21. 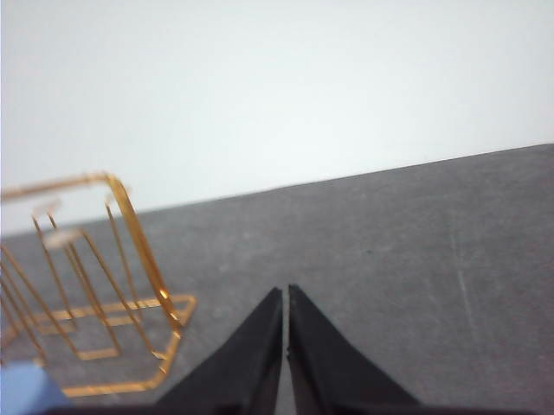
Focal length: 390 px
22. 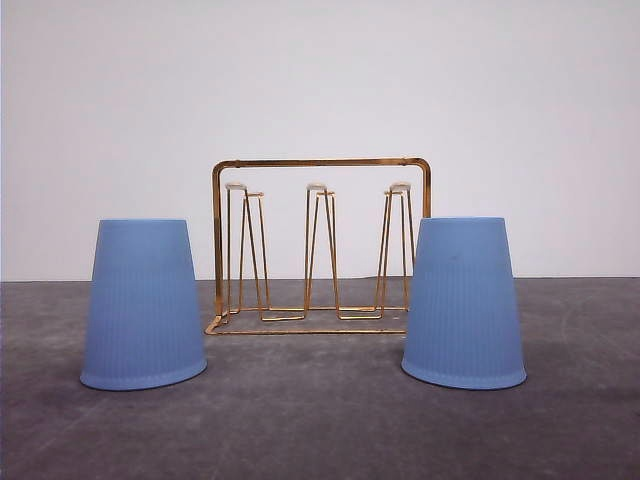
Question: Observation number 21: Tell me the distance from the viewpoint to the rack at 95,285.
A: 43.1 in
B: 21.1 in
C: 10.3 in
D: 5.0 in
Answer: B: 21.1 in

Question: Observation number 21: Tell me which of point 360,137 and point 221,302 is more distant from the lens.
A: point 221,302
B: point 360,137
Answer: B: point 360,137

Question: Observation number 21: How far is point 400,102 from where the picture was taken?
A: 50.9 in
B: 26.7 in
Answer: B: 26.7 in

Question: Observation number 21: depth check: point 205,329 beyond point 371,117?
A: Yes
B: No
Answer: B: No

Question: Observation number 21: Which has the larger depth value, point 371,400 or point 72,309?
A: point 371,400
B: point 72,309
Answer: B: point 72,309

